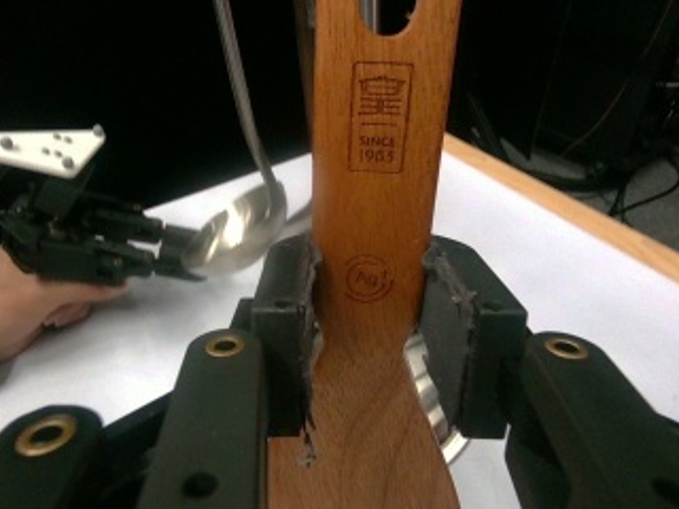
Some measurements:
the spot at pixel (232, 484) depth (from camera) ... 0.05 metres
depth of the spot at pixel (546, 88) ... 1.36 metres
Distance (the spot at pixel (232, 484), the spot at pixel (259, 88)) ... 1.42 metres
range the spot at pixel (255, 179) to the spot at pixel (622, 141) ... 1.32 metres
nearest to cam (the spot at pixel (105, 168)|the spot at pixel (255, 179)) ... The spot at pixel (255, 179)
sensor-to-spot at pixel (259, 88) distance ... 1.35 metres
